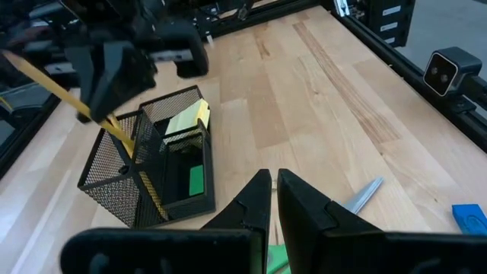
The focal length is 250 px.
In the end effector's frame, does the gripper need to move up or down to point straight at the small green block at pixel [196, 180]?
To aim directly at the small green block at pixel [196, 180], the end effector must shift, in its own frame, down.
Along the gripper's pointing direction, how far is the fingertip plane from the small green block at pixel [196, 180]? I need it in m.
0.179 m or so.
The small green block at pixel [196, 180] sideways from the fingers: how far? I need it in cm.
Roughly 7.3 cm to the left for the small green block at pixel [196, 180].
